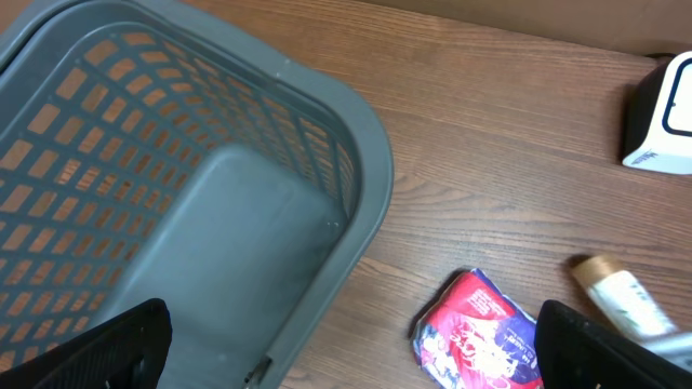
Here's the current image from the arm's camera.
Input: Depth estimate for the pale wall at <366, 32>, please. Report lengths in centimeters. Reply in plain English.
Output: I can't find the pale wall in this picture.
